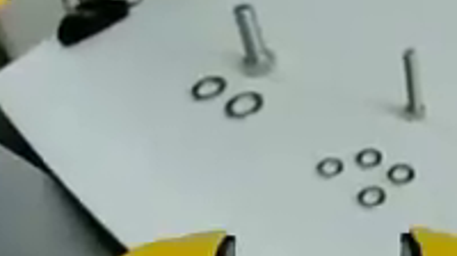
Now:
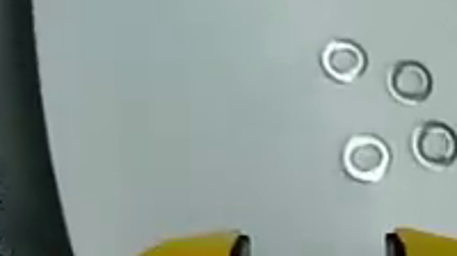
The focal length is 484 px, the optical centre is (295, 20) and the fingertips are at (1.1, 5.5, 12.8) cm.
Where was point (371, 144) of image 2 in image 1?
[367, 192]
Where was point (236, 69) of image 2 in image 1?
[272, 202]
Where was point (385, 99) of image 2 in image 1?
[360, 171]
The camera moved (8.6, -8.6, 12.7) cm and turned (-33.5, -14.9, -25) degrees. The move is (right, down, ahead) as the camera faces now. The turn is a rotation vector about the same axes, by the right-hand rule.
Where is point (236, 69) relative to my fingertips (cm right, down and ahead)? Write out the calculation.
Same point in image 1: (272, 202)
Lens distortion: noticeable, but triangulation still works here
Without the rotation = (272, 202) rotated by (33.5, 14.9, 25) degrees = (386, -81)
Disparity in x = 386 - 236 = 150 px
Pixels from centre = 386 - 295 = 91 px
Depth = (focal length * move right - pixels from centre * move ahead) / disparity = (484 * 8.6 - 91 * 12.7) / 150 = (4162.4 - 1155.7) / 150 = 3006.7 / 150 = 20.0 cm
Right of the camera = (x - centre x) * depth / focal length = (236 - 295) * 20.0 / 484 = -2.4 cm
Down from the camera = (y - centre y) * depth / focal length = (69 - 20) * 20.0 / 484 = 2.0 cm
From the fingertips = (right, down, depth) - fingertips = (-2.4, 2.0, 20.0) - (1.1, 5.5, 12.8) = (-3.5, -3.5, 7.2) cm
Between the fingers? no
